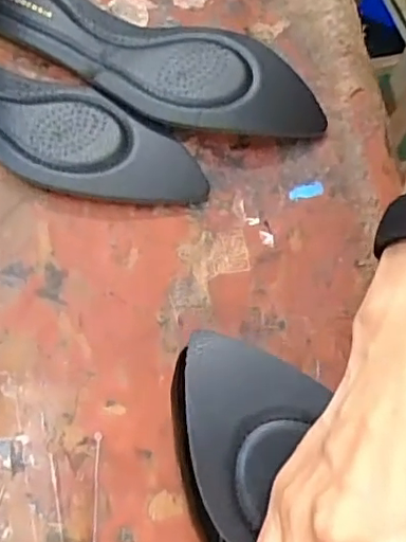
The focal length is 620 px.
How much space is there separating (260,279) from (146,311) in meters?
0.066

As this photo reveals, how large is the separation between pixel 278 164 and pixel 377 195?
6.0cm

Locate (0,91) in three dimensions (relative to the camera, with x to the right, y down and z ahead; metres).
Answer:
(-0.123, -0.109, 0.377)

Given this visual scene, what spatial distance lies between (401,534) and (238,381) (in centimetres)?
10.3

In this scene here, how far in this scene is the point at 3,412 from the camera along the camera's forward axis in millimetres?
303

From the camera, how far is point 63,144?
0.362 metres

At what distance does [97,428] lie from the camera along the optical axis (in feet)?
0.995

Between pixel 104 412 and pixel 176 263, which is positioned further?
pixel 176 263

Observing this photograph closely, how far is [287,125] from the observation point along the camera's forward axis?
1.240 feet

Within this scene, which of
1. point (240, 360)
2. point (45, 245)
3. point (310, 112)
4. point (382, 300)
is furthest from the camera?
point (310, 112)

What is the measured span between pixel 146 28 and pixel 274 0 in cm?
8.9

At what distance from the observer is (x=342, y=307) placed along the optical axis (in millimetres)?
343

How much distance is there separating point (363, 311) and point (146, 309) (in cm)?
12.1

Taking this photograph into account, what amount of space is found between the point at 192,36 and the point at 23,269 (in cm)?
18.4

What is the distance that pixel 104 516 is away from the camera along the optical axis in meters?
0.286

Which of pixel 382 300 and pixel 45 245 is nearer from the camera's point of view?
pixel 382 300

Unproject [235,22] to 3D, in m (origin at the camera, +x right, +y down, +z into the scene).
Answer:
(0.020, -0.160, 0.418)

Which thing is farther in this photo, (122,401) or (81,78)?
(81,78)

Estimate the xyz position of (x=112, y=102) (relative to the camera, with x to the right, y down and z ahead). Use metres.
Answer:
(-0.055, -0.102, 0.381)

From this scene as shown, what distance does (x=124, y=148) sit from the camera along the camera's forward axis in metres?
0.370

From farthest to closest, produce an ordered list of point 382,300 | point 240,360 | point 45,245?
point 45,245, point 240,360, point 382,300

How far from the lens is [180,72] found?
0.384 m

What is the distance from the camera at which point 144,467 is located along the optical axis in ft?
0.977
